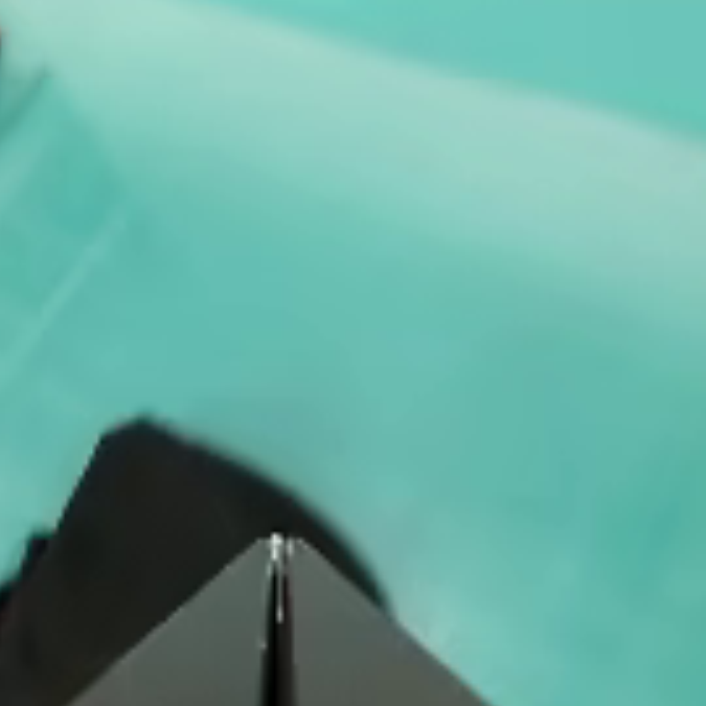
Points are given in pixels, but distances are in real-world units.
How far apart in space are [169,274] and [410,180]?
15.8cm

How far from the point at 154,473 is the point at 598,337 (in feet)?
0.834

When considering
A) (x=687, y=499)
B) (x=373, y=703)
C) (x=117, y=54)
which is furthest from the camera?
(x=117, y=54)

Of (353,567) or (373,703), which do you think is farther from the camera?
(353,567)

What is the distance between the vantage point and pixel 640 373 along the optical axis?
0.646 metres

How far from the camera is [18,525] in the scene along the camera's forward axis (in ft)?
2.243

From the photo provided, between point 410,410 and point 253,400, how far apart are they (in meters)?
0.091

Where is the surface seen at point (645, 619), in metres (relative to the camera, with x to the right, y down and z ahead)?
(0.138, 0.127, 0.587)

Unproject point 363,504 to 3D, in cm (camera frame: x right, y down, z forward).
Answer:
(0.5, 8.1, 64.3)

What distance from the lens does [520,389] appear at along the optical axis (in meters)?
0.656

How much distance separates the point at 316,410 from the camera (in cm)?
67.5

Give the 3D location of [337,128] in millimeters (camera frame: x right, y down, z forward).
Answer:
(-10, -142, 767)

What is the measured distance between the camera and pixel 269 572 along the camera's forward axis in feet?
0.494

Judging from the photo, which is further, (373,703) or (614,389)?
(614,389)

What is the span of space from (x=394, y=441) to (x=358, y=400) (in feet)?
0.113

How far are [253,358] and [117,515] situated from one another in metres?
0.121

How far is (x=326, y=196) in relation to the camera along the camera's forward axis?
2.442 ft

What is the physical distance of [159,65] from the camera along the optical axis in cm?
82.7

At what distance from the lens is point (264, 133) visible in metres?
0.779

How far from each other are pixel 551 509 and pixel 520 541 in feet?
0.074

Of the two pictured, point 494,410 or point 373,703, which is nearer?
point 373,703

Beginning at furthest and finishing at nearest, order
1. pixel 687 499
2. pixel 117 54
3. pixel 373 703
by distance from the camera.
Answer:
pixel 117 54 > pixel 687 499 > pixel 373 703

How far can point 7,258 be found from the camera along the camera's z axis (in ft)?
2.553
